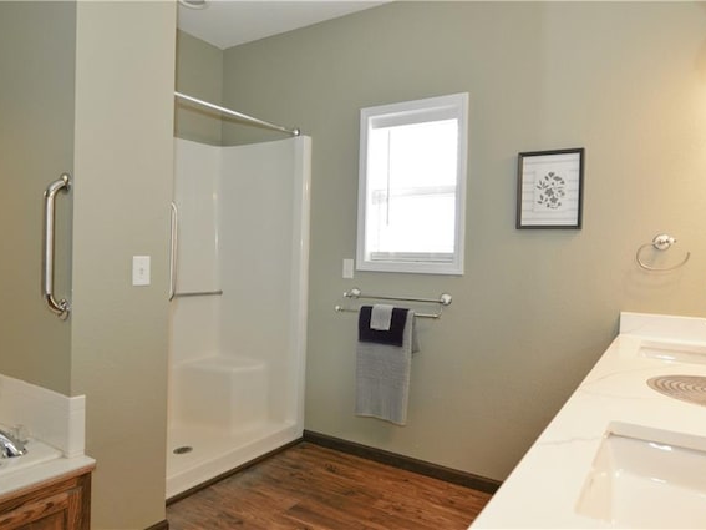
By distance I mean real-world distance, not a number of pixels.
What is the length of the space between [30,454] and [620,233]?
2.40m

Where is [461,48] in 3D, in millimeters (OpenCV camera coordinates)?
(556, -1111, 2415)

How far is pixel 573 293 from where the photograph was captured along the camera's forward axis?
84.2 inches

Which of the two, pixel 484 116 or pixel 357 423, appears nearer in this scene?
pixel 484 116

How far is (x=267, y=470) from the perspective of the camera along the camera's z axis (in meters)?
2.56

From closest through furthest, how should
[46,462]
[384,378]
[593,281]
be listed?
[46,462], [593,281], [384,378]

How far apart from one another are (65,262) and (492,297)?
182 cm

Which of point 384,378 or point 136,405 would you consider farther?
point 384,378

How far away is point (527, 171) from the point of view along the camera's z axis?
222 cm

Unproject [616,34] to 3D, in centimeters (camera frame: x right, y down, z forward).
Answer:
(115, -100, 204)

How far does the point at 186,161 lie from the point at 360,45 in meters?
1.33

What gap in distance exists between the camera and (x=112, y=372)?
1755 mm

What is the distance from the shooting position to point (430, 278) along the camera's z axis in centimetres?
252

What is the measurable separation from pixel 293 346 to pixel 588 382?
1.96 metres

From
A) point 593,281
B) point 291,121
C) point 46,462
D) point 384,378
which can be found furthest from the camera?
point 291,121

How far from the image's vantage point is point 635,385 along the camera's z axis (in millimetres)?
1244

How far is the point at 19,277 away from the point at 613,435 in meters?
2.00

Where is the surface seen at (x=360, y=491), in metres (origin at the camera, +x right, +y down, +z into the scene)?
(0.04, 1.12, 2.35)

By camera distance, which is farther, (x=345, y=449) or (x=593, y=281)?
(x=345, y=449)

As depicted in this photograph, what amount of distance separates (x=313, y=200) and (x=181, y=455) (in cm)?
162

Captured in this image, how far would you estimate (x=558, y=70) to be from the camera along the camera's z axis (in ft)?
7.10

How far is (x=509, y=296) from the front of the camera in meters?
2.29

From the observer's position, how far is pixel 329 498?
228cm
